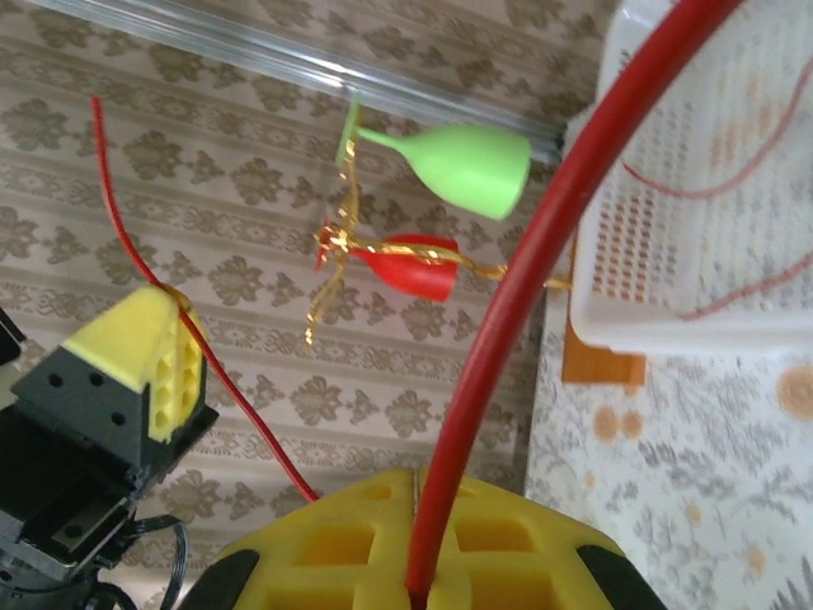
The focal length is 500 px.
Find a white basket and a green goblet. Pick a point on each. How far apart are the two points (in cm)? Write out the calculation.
White basket: at (658, 257), depth ≈ 46.1 cm
Green goblet: at (475, 165), depth ≈ 45.2 cm
Offset across the image ≈ 19.1 cm
Depth offset = 46.1 - 45.2 = 0.9 cm
Straight-line distance = sqrt(offset across the image^2 + depth offset^2) = sqrt(19.1^2 + 0.9^2) = 19.1 cm
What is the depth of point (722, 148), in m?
0.459
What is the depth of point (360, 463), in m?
0.690
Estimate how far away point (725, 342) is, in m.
0.307
